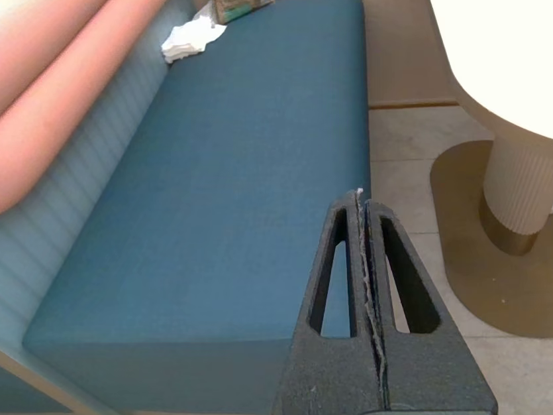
Relative to point (x=48, y=138), point (x=353, y=30) is further back by 0.49 meters.
Relative to point (x=212, y=321), point (x=57, y=238) is further back by 0.13 meters.
Relative to point (x=21, y=259), point (x=334, y=172) is further back by 0.10 meters.
